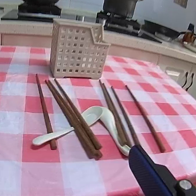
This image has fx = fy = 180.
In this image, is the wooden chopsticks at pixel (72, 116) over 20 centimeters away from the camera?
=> yes
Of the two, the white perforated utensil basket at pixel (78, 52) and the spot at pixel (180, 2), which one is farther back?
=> spot at pixel (180, 2)
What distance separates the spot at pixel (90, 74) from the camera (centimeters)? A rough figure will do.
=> 51
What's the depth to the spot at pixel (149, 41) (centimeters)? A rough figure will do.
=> 85
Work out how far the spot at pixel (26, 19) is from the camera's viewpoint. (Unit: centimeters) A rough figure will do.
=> 67
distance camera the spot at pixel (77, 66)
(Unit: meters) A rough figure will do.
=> 0.48
